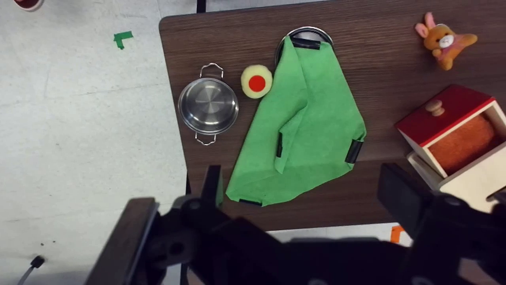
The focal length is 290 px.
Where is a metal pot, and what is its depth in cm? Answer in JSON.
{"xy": [208, 105], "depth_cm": 52.1}
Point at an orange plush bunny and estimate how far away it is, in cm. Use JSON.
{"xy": [438, 39], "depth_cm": 46.1}
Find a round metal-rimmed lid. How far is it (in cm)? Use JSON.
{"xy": [310, 33], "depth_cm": 47.9}
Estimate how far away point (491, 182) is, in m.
0.474
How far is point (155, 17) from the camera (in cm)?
114.7
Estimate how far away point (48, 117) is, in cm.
134.8
